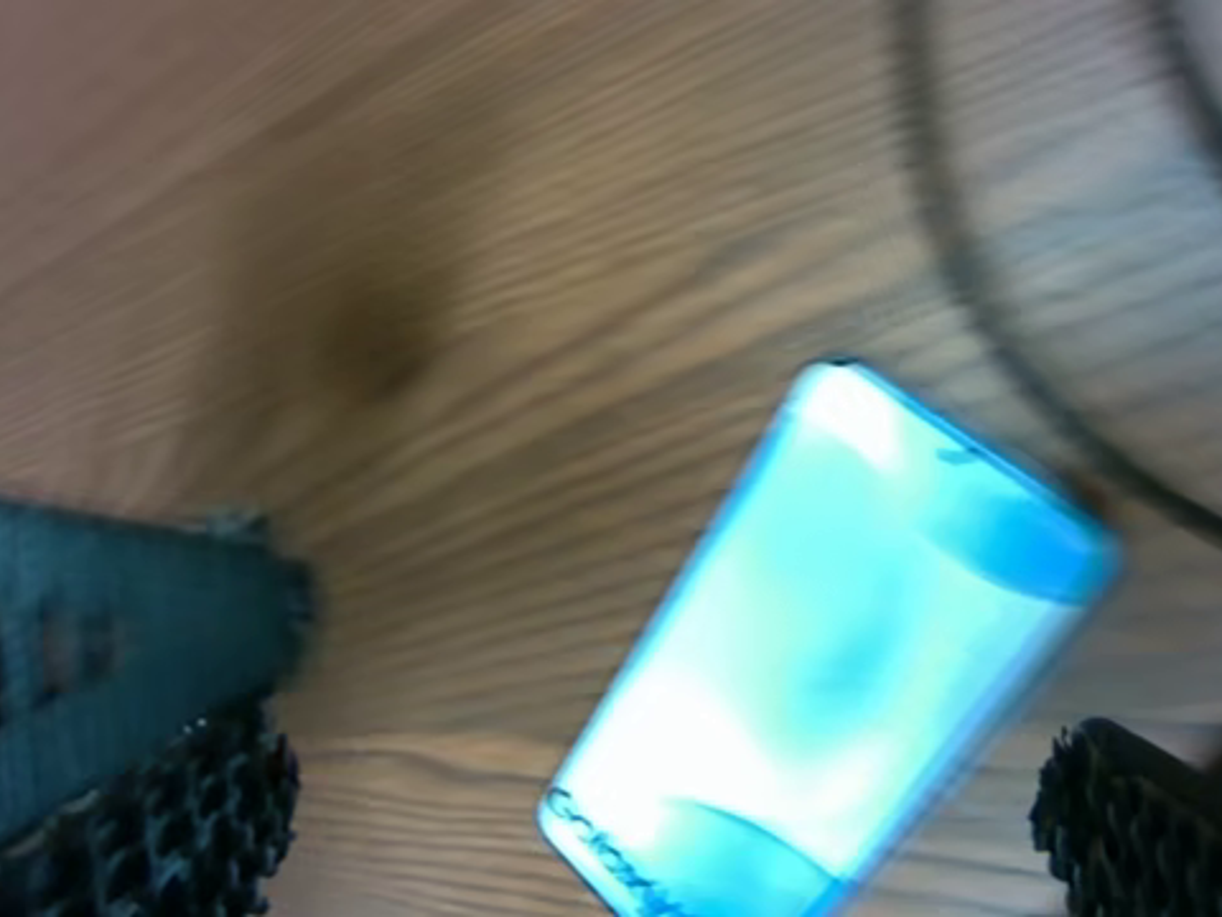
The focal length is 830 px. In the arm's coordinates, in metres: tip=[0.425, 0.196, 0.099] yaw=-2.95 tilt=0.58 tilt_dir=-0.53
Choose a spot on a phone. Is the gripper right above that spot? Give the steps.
Phone: pixel (894, 574)
Where the gripper would land: (887, 590)
Offset right in the image ≈ 0.002 m
Offset up in the image ≈ 0.004 m
Image right, in the arm's axes = (cos(yaw), sin(yaw)) = (cos(-2.95), sin(-2.95)) = (-0.982, -0.190)
Image up, in the arm's axes = (-sin(yaw), cos(yaw)) = (0.190, -0.982)
Move = offset right × image right + offset up × image up = 0.002 × (-0.982, -0.190) + 0.004 × (0.190, -0.982) = (-0.001, -0.004) m
Target = tip + move = (0.425, 0.196) + (-0.001, -0.004) = (0.424, 0.192) m
Length of the move = √((-0.001)² + (-0.004)²) = 0.004 m
Lined up (within 0.02 m)? 0.004 < 0.02, so yes
